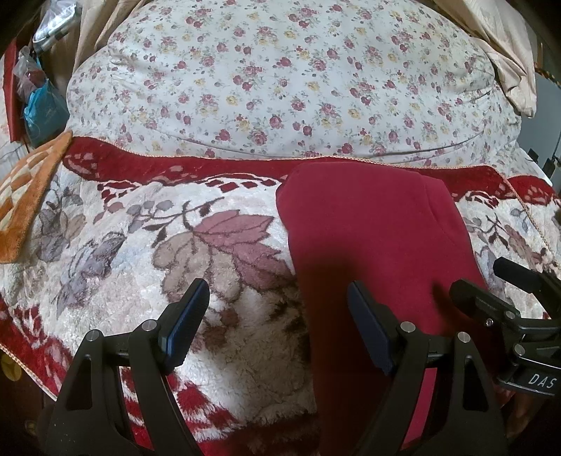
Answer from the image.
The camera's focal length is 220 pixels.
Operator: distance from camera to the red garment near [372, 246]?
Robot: Close to 15.4 centimetres.
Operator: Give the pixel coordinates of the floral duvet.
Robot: [288, 81]
